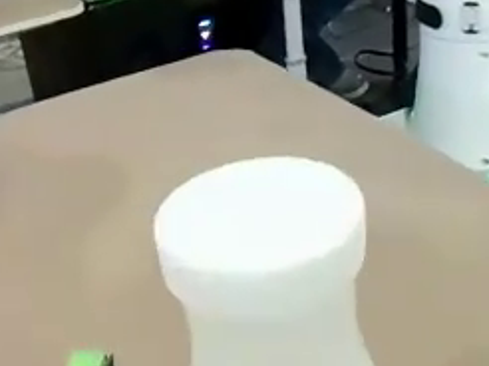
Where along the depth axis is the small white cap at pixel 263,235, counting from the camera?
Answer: 0.159 meters.
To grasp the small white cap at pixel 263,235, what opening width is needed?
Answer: 0.048 meters.
